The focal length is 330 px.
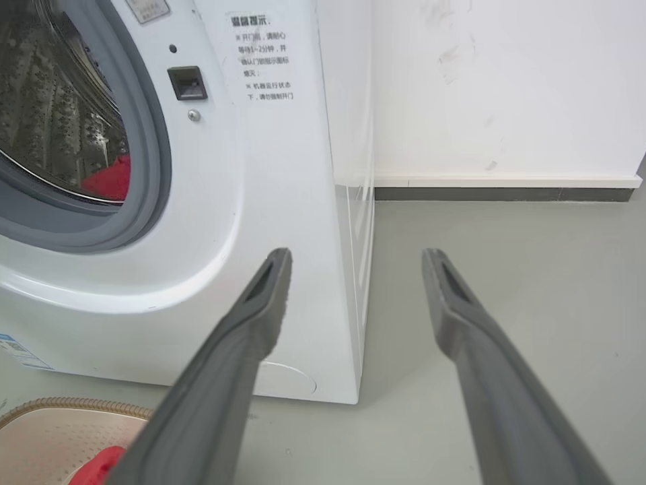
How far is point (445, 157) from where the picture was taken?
0.837 m

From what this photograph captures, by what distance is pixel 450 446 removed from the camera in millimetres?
462

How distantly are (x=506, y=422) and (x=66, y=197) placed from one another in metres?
0.542

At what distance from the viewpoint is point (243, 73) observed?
0.208m

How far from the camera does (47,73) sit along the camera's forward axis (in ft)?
2.002

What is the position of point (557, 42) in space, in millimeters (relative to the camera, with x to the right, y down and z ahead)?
(478, -411, 621)

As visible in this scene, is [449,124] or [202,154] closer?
[202,154]

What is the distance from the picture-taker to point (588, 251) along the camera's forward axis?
0.697 metres

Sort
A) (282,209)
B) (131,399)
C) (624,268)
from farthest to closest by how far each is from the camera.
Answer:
(624,268) → (131,399) → (282,209)

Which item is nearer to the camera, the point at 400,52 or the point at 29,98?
the point at 29,98

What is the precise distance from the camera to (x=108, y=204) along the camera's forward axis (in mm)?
447

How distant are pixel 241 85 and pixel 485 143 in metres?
0.749

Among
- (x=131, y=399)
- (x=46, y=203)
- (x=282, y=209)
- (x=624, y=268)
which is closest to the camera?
(x=282, y=209)

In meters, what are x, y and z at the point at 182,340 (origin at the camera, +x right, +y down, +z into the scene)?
(-0.180, 0.126, 0.443)

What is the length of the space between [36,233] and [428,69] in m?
0.743

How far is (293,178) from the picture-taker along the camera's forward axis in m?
0.252

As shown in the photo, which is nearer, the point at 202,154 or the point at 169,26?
the point at 169,26

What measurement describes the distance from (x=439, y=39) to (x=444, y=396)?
0.694 meters

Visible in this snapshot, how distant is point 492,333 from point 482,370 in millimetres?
10

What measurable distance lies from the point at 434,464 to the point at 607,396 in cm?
29.9

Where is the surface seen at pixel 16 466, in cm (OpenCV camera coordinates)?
(-39.1, 28.6, 43.0)

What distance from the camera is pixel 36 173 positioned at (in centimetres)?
45.2

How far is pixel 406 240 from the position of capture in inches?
31.93
